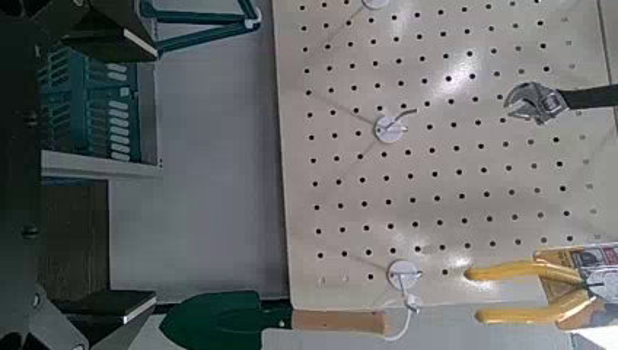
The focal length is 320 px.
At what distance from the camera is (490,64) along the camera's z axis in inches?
15.03

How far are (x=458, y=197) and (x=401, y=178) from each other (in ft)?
0.23

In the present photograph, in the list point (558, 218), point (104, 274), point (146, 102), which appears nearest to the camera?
point (146, 102)

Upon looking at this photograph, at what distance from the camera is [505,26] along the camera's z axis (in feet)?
1.26

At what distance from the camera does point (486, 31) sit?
38.5cm

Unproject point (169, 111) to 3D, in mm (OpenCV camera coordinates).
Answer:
(-198, -93, 443)

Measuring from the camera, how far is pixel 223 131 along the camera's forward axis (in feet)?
1.42

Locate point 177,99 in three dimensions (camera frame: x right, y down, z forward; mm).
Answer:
(-188, -109, 444)

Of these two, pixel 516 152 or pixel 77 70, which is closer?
pixel 77 70

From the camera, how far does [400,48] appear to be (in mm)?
393

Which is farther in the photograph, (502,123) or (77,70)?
(502,123)

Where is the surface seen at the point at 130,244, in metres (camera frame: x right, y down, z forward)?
(-0.247, 0.093, 0.431)

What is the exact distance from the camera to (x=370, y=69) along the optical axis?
0.39 metres

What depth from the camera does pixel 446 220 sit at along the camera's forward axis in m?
0.37

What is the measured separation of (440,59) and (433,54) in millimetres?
10

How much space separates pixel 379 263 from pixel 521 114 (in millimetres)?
215

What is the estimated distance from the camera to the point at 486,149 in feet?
1.23

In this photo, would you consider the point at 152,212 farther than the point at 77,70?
Yes

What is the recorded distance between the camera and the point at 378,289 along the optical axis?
374 mm

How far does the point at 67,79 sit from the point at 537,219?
549 mm

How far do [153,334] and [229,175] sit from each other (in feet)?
0.73

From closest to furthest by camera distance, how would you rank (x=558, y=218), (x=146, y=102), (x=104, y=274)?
1. (x=146, y=102)
2. (x=558, y=218)
3. (x=104, y=274)

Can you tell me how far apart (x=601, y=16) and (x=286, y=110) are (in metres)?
0.39
